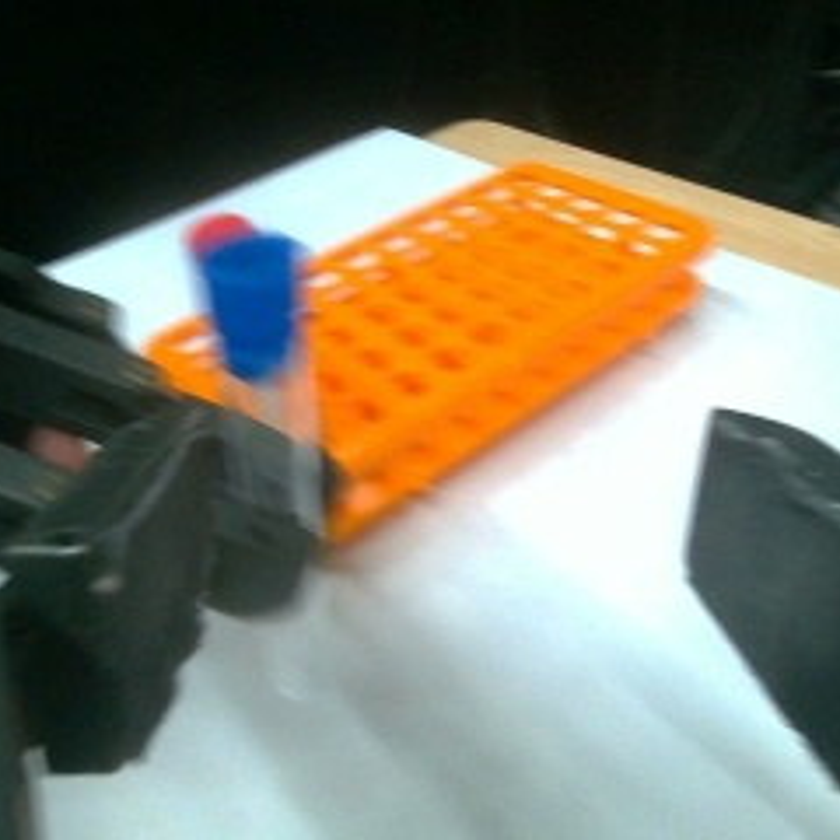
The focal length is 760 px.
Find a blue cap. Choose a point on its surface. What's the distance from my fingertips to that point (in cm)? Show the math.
Where the fingertips would meet: at (436, 477), depth: about 11.2 cm
Blue cap: at (250, 267), depth: about 11.0 cm
Ahead = object depth - fingertip depth = 11.0 - 11.2 = -0.2 cm
Right of the fingertips: about -2.7 cm
Down from the fingertips: about -3.0 cm
Distance = sqrt(ahead^2 + right^2 + down^2) = sqrt((-0.2)^2 + (-2.7)^2 + (-3.0)^2) = 4.0 cm
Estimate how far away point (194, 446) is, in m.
0.091
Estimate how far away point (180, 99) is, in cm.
112.4
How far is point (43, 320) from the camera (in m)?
0.166
